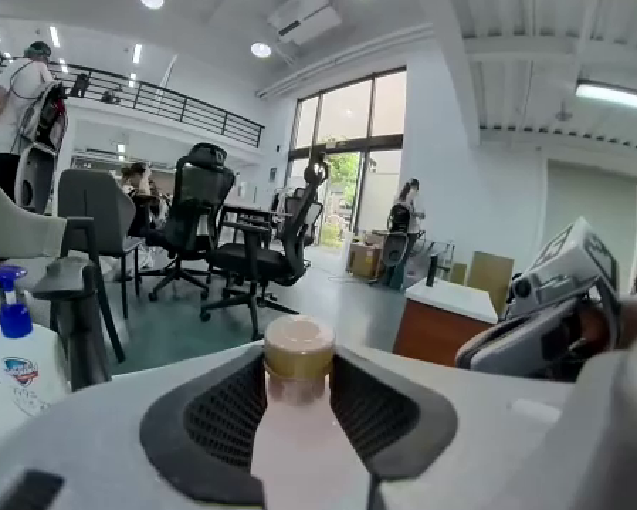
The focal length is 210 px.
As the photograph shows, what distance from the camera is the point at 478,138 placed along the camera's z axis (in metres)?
2.667

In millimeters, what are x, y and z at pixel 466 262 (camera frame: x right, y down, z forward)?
(2344, 133, 3104)

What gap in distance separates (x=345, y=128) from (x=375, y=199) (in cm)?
199.3

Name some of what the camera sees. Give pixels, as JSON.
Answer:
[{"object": "bottle", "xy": [297, 416]}]

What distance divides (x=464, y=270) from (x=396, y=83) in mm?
4095

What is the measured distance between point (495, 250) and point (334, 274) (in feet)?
8.348

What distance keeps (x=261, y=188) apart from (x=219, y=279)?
5.104m

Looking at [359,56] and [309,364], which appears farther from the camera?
[359,56]

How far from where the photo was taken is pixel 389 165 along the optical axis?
4.233 meters

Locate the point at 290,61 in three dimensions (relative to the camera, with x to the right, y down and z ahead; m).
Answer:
(-0.648, -5.155, 4.455)

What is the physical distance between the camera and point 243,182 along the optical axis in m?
6.632

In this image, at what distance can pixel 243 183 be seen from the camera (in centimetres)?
652.4

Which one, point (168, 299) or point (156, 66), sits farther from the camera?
point (156, 66)

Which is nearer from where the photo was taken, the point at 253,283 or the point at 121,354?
the point at 121,354

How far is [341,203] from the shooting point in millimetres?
5146

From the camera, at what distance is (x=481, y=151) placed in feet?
9.276

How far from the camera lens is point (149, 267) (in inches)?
69.14

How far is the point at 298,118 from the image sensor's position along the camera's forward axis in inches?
224.47
